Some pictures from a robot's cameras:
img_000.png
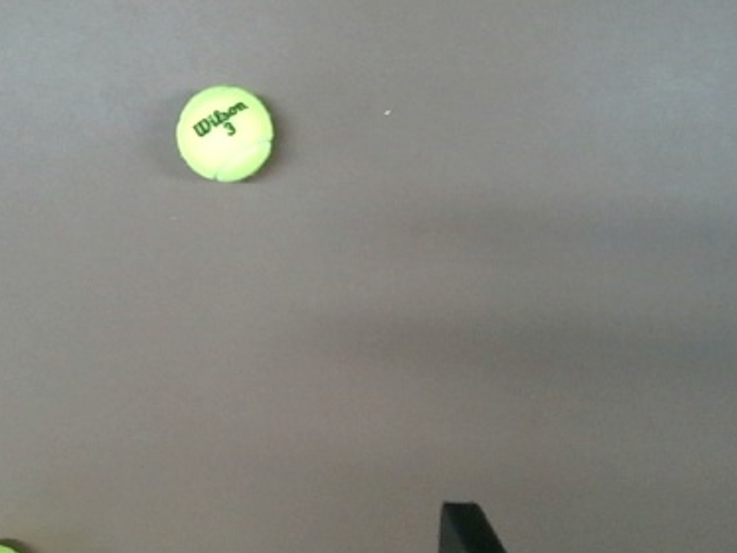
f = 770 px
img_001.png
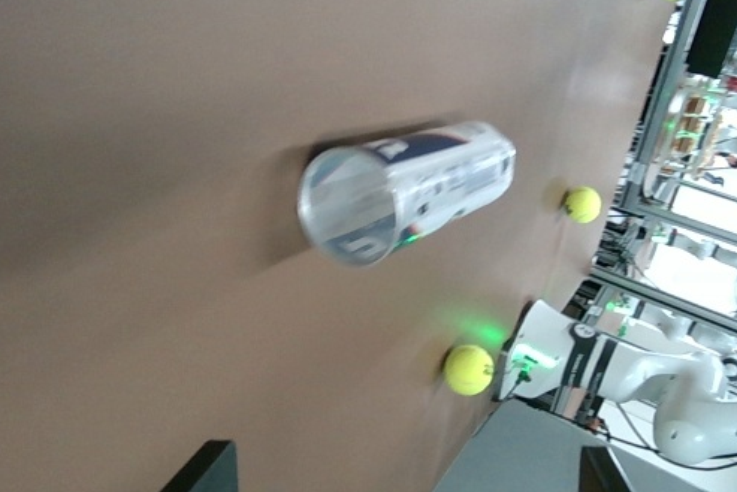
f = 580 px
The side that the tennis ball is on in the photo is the right.
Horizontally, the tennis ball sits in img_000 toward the left.
